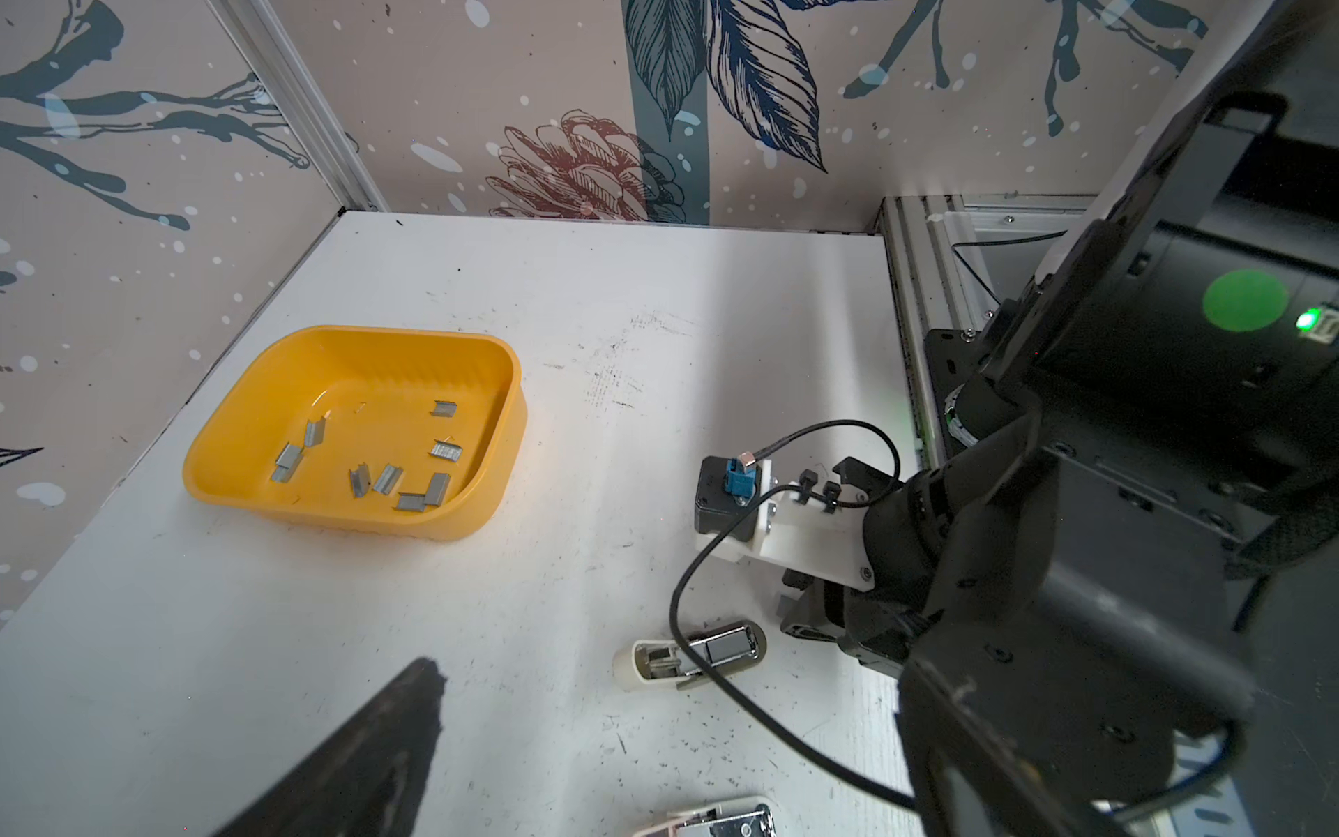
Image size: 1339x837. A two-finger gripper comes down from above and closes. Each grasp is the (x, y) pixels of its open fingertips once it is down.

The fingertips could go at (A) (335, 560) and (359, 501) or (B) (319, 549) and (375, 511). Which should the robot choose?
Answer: A

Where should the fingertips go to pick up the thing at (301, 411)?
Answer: [[324, 561], [354, 499]]

